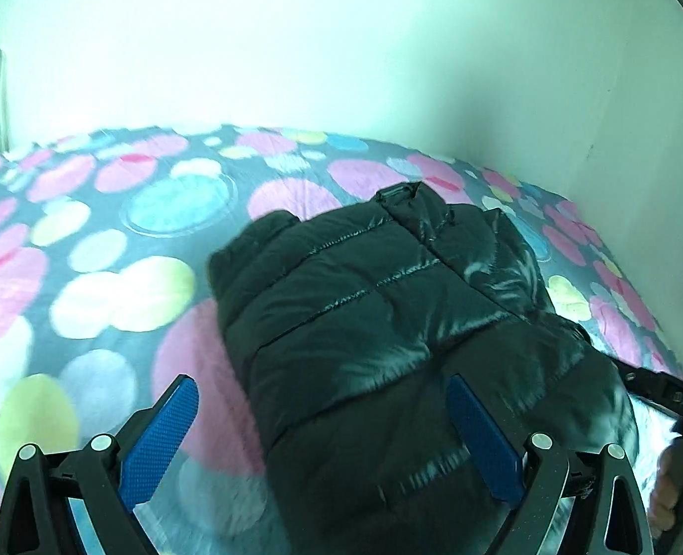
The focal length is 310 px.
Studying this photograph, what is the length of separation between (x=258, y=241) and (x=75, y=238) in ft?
0.909

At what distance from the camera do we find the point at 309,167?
49.7 centimetres

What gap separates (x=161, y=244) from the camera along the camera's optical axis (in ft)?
0.991

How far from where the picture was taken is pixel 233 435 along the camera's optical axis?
0.181 meters

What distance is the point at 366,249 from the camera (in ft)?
0.598

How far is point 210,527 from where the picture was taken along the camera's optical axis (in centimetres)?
12.6

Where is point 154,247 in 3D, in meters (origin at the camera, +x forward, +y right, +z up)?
(0.298, -0.209, 0.037)

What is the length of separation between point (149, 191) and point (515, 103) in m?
0.877

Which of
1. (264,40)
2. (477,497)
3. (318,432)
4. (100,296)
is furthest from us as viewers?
(264,40)

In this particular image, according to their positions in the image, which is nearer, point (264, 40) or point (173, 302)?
point (173, 302)

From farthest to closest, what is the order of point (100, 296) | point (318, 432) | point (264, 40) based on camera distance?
point (264, 40)
point (100, 296)
point (318, 432)

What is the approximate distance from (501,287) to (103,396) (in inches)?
11.34

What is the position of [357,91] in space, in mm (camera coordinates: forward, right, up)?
(607, 41, 426)

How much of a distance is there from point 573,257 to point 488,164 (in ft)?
1.223

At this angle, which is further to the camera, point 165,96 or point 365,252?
point 165,96

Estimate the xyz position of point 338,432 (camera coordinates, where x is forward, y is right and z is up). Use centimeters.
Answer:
(11.3, -0.1, -6.2)

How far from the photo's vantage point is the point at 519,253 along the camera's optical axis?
19.4 cm

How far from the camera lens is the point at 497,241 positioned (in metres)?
0.194

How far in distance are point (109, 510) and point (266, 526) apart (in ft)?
0.476

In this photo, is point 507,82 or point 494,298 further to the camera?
point 507,82

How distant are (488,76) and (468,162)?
0.254m

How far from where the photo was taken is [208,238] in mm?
326

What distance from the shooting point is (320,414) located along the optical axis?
12.2 cm
